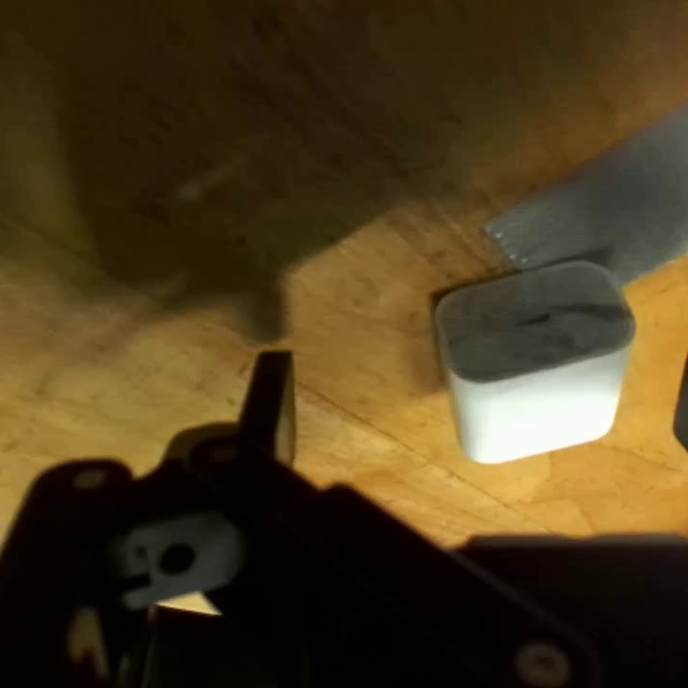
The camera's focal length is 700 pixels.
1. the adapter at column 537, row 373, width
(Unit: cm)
4.0 centimeters
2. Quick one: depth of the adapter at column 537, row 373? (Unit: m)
0.149 meters
